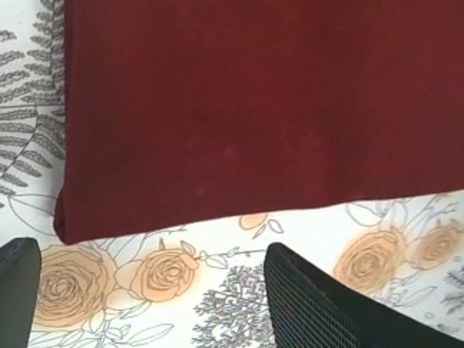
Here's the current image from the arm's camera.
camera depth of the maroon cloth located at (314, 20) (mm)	182
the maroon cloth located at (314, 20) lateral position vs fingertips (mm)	54 right
